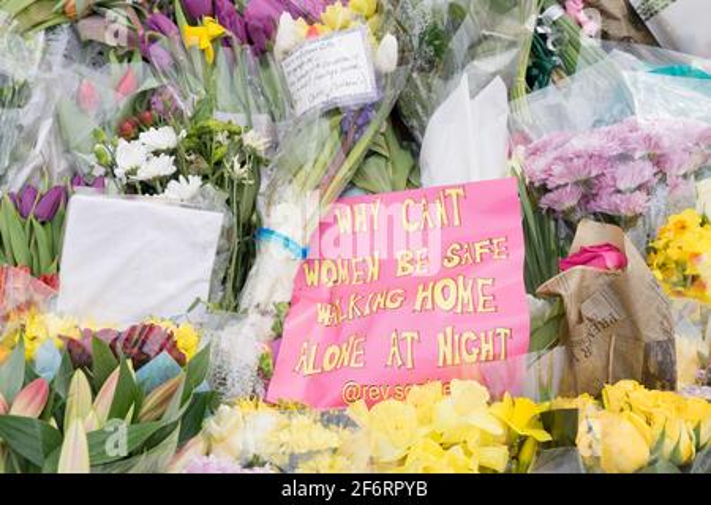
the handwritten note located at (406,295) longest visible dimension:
0.3 meters
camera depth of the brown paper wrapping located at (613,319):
1.7 meters
